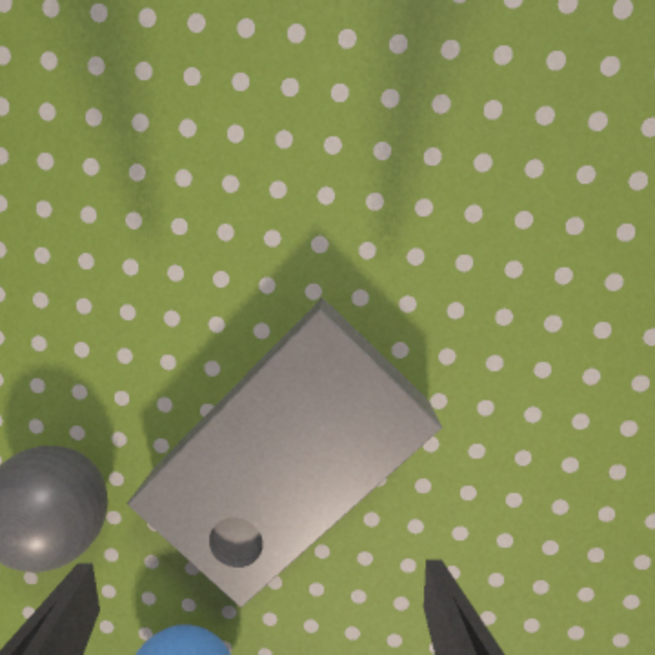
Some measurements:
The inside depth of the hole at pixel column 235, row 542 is 0.006 meters.
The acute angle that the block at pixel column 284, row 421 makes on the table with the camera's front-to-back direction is 40 deg.
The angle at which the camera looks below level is 79 deg.
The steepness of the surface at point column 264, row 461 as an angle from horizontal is 0 deg.
